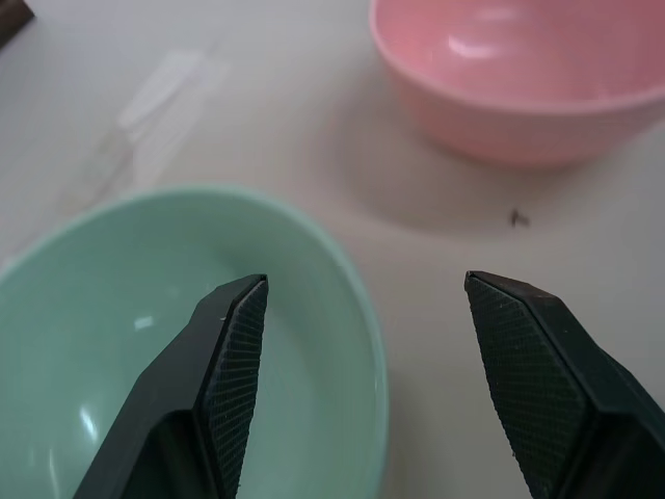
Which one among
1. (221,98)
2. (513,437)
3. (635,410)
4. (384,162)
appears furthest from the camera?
(221,98)

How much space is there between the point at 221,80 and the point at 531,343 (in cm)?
25.4

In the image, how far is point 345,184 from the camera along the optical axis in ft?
0.644

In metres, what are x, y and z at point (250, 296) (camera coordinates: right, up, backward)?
(-0.017, -0.010, -0.088)

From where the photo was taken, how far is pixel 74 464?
14.7cm

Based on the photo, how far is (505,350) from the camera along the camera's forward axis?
82mm

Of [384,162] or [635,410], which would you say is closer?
[635,410]

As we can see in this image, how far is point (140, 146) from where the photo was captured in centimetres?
24.9

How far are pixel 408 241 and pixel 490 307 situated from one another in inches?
3.27

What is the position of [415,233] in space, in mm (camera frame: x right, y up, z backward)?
(35, 7, -174)

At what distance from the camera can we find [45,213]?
236 mm

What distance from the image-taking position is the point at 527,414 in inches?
2.88

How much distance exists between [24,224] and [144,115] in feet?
0.316

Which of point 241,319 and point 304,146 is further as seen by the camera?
point 304,146

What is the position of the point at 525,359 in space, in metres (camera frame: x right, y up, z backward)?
(0.035, -0.020, -0.074)

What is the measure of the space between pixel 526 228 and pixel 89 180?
23.9 centimetres

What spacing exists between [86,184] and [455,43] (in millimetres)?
227

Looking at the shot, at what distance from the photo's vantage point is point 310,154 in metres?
0.212

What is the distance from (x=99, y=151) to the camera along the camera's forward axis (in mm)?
255

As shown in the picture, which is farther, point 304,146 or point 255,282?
point 304,146

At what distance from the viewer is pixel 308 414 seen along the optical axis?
126 millimetres

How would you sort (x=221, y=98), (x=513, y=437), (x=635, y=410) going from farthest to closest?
(x=221, y=98) > (x=513, y=437) > (x=635, y=410)

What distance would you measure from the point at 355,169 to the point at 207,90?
0.128m
